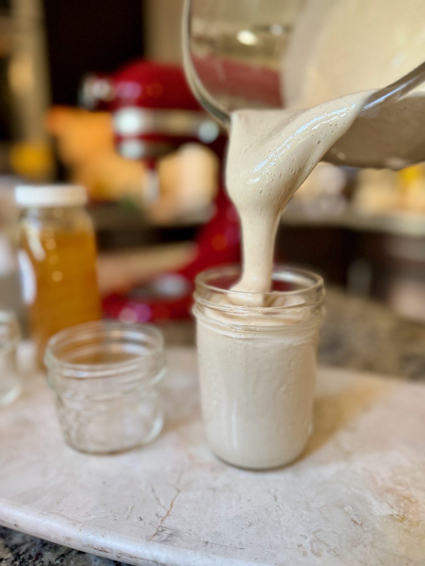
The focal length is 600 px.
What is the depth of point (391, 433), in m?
0.350
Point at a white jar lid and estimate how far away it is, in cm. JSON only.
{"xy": [50, 195], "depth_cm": 39.9}
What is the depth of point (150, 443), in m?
0.343
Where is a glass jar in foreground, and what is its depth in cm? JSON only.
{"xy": [258, 364], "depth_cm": 30.9}
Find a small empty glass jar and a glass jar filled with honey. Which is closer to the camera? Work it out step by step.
Small empty glass jar: pixel (107, 385), depth ≈ 36.3 cm
Glass jar filled with honey: pixel (56, 260), depth ≈ 41.4 cm
Depths: 36.3 < 41.4
Answer: small empty glass jar
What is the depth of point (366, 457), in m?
0.329
